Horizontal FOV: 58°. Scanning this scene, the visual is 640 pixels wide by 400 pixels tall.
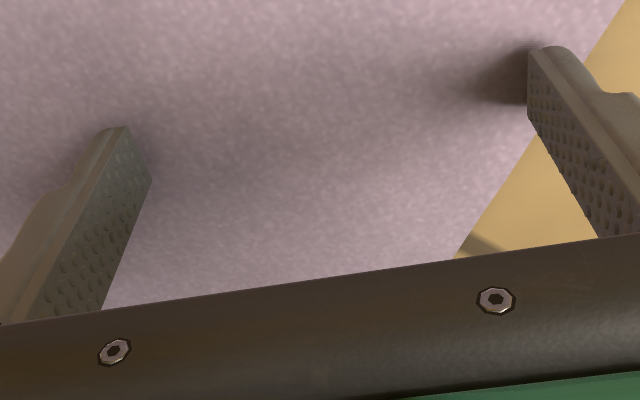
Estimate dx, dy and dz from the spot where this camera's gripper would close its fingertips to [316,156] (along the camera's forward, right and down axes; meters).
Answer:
(0.013, -0.003, 0.009)

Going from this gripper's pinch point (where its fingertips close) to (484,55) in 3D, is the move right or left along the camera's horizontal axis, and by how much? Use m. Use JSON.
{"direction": "right", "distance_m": 0.043}

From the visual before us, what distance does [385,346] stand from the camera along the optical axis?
0.069m

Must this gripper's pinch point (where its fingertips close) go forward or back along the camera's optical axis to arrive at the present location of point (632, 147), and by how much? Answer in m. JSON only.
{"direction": "back", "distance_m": 0.054}

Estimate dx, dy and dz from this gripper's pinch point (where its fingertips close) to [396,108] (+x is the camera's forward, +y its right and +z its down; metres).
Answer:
(0.004, 0.020, -0.004)

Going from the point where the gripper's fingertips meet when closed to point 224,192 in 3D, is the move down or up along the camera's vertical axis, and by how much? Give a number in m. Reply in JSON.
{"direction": "down", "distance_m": 0.020}

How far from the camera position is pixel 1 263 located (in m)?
0.121

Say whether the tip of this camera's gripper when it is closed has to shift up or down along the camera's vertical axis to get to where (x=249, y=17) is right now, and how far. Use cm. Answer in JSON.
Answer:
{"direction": "up", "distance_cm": 2.5}

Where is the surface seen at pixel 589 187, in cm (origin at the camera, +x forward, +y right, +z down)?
(12.1, 5.7, -0.3)

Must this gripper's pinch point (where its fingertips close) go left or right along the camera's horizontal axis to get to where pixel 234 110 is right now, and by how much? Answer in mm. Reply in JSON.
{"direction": "left", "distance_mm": 26}

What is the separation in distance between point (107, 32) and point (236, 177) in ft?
0.184

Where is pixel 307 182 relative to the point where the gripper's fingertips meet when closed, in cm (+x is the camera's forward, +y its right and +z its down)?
(2.0, -0.6, 1.7)

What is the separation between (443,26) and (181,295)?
0.133m

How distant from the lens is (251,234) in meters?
0.196

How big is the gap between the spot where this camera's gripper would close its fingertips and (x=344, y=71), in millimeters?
14

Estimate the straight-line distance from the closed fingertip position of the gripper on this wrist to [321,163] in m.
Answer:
0.019

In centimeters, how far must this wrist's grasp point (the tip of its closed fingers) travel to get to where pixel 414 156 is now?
3.2

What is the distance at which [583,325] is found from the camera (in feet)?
0.216

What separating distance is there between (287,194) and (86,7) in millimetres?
78

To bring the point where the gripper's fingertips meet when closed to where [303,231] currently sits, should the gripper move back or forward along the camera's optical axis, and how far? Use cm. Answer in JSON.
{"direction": "forward", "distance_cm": 3.2}
